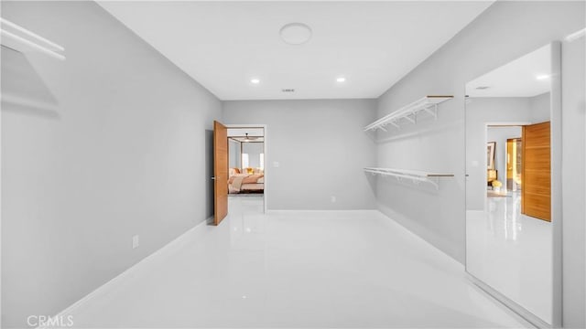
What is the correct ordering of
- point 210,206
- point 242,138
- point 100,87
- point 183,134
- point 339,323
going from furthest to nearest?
1. point 242,138
2. point 210,206
3. point 183,134
4. point 100,87
5. point 339,323

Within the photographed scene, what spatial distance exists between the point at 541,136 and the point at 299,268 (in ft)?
7.34

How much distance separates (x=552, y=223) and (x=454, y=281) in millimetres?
1044

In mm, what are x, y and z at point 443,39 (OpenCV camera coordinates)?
(1602, -1329, 2582)

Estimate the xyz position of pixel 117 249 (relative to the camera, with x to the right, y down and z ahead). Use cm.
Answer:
(-161, 78, 222)

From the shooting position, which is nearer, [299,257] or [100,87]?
[100,87]

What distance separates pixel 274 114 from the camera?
5.18 meters

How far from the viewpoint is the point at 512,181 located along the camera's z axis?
74.1 inches

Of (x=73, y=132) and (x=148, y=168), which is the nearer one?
(x=73, y=132)

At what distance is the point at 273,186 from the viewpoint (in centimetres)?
523

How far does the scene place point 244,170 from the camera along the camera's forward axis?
1116 centimetres

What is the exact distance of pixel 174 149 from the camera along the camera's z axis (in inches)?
130

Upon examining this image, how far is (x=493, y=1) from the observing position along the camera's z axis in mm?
1977

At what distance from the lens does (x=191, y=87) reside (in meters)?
3.77

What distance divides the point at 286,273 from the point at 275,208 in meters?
2.83

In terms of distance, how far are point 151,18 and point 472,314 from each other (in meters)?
3.57

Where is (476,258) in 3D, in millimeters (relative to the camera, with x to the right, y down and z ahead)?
(1676, 857, 2217)

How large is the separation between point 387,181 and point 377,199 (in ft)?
2.23

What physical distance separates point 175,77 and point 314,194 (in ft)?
11.0

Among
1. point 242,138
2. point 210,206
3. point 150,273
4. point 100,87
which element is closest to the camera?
point 100,87

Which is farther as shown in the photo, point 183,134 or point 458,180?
point 183,134

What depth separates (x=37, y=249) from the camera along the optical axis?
5.01ft

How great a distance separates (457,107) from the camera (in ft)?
8.18
